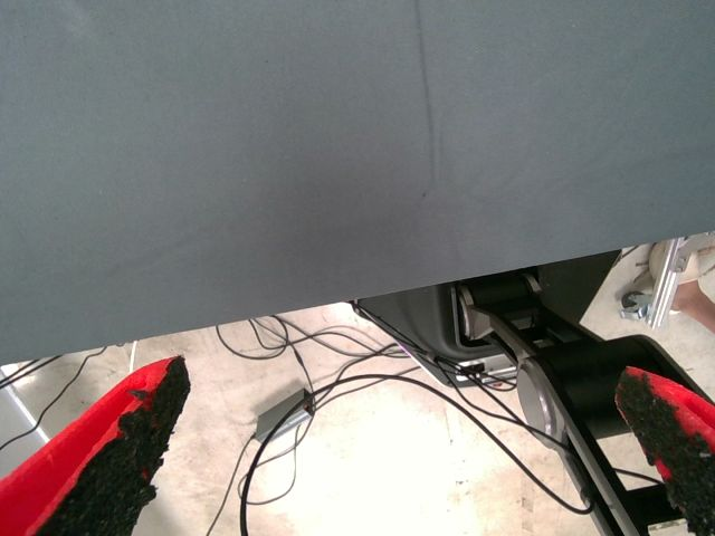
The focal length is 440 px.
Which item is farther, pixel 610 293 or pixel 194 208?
pixel 610 293

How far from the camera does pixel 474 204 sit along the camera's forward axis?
0.284 m

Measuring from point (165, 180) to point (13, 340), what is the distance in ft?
0.533

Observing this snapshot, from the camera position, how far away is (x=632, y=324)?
142.9cm

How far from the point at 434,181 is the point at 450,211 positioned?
0.024 meters

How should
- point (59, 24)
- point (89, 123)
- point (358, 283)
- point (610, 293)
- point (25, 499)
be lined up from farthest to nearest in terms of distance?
point (610, 293)
point (358, 283)
point (89, 123)
point (59, 24)
point (25, 499)

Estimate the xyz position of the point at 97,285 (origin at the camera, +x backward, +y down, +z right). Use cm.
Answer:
(-28.2, 0.7, -17.4)

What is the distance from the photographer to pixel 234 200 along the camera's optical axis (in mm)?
266

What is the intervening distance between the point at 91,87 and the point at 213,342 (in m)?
1.111

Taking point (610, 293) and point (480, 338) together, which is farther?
point (610, 293)

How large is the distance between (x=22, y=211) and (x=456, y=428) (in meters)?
1.472

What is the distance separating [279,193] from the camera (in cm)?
26.7

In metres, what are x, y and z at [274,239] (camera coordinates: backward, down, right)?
(-0.280, -0.022, -0.058)

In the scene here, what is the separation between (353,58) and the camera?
0.235m

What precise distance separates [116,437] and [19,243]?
0.264 m

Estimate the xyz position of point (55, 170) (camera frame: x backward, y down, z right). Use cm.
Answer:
(-24.7, -5.9, -17.8)

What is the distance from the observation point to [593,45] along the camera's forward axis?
244mm

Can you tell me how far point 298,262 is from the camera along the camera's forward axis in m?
0.290

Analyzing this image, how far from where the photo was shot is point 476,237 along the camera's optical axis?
0.965ft

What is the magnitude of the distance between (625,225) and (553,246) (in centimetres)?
5.2

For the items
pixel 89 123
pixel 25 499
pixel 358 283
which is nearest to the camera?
pixel 25 499

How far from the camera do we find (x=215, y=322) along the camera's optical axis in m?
0.300

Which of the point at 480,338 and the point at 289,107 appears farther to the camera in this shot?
the point at 480,338
